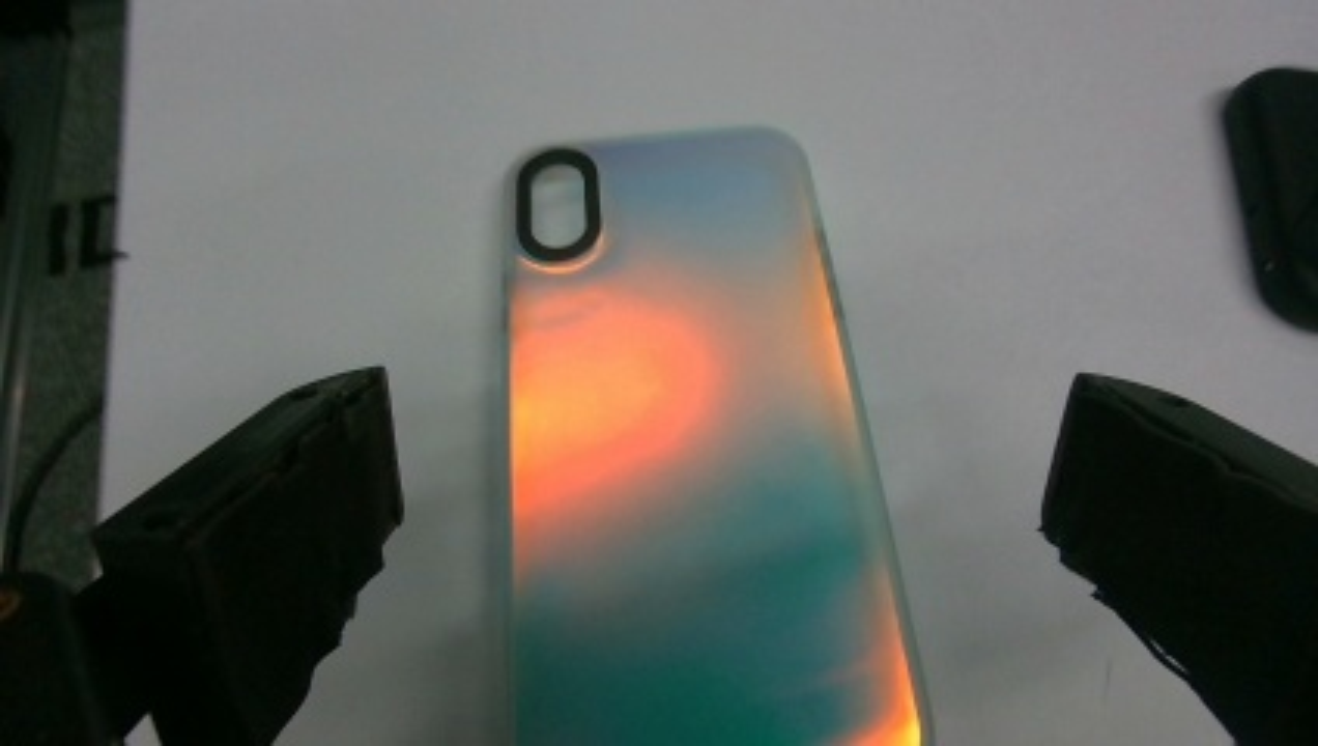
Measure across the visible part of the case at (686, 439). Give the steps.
Real span ≈ 7.5 cm
Edges: (512, 441), (866, 437)
Span in pixels = √((866 - 512)² + (441 - 437)²) = 354 px
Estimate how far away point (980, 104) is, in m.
0.184
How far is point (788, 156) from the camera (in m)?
0.174
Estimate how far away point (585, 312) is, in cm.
15.4
